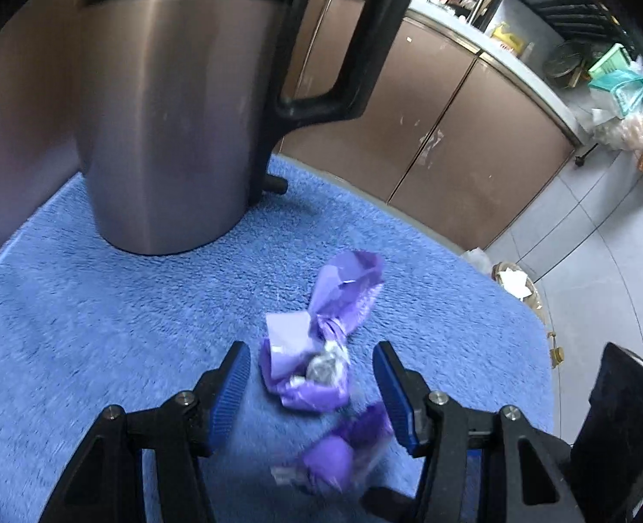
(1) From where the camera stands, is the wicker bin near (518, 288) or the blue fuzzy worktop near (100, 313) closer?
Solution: the blue fuzzy worktop
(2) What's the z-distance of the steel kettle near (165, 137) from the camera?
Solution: 10.9 centimetres
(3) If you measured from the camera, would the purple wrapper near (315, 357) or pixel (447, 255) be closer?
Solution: the purple wrapper near (315, 357)
